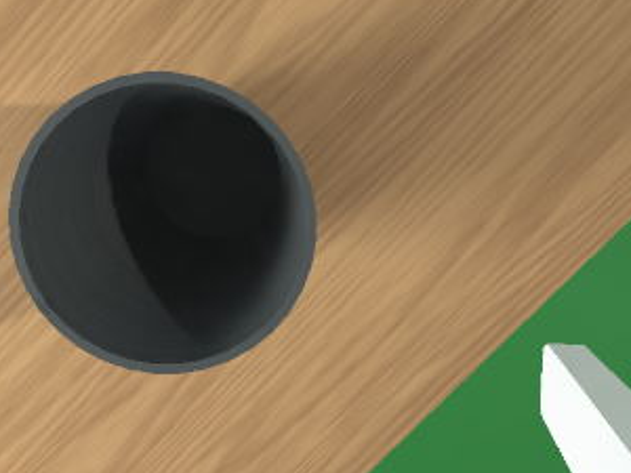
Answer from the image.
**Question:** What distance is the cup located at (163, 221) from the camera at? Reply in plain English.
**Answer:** 312 mm from the camera.

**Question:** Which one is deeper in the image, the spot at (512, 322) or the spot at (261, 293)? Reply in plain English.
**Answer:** My answer is the spot at (512, 322).

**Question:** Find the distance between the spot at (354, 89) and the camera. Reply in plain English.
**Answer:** Around 309 mm.

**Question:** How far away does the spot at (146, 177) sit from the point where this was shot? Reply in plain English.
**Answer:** The depth is 313 mm.

